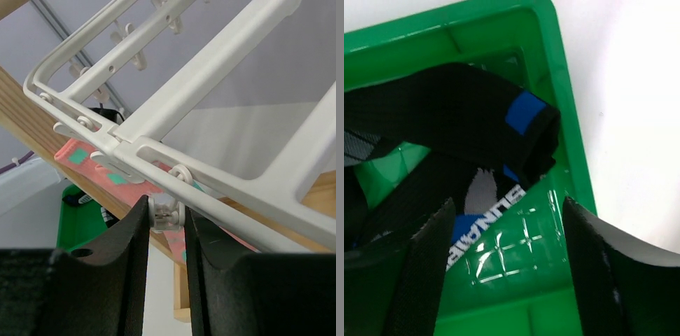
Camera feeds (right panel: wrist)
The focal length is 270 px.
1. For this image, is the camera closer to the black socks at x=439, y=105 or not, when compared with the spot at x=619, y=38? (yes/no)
Yes.
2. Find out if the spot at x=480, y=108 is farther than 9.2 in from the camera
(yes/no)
No.
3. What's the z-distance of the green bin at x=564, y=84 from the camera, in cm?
Approximately 16.9 cm.
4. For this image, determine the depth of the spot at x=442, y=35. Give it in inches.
Approximately 6.6 in.
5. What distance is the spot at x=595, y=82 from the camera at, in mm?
Approximately 229 mm.
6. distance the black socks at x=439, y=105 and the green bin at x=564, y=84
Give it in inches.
Approximately 3.3 in.
